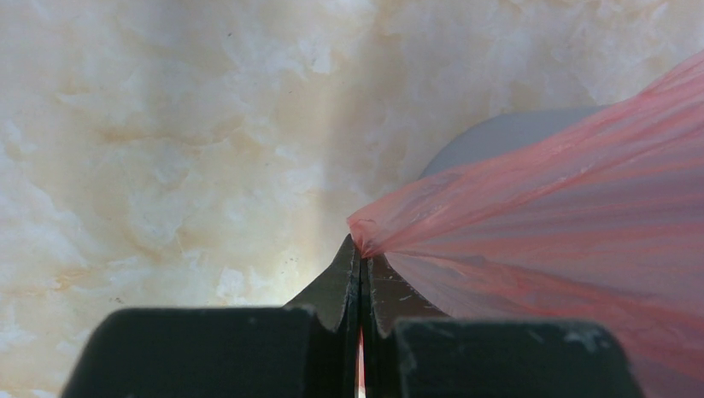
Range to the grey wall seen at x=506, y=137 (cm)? 23.0 cm.
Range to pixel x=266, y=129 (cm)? 19.3 cm.
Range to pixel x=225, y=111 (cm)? 18.4 cm.
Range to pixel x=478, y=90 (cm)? 22.8 cm.
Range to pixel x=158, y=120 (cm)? 17.6 cm.
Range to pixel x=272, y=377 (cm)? 3.0 cm.
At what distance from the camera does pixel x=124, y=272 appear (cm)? 18.6 cm.
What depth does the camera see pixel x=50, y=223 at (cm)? 17.1 cm.
